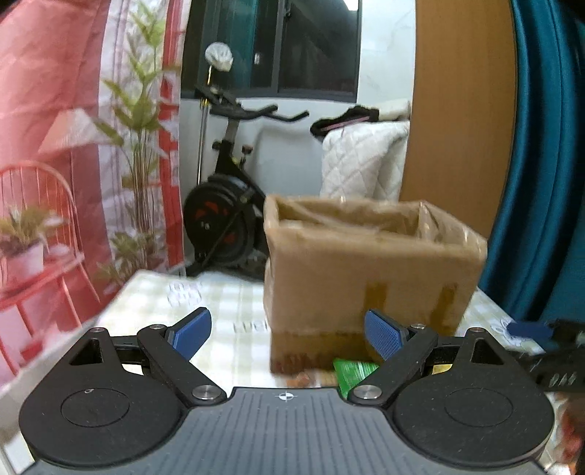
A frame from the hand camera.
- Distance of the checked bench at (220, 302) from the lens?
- ~52.7 cm.
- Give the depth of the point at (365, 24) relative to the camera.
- ~99.5 cm.
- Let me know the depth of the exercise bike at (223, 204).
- ~133.8 cm.
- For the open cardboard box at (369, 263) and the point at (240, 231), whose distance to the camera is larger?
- The point at (240, 231).
